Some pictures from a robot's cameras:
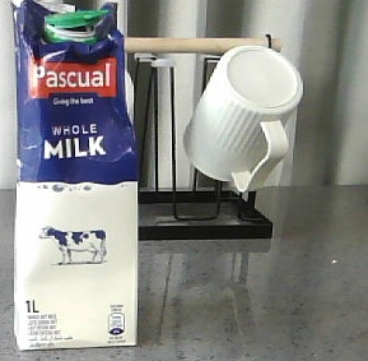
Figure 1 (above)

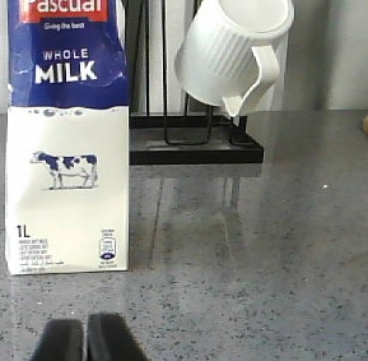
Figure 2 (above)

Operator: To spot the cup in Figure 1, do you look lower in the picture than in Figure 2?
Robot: yes
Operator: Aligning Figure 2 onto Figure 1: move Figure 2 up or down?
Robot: down
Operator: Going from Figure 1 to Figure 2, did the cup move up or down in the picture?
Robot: up
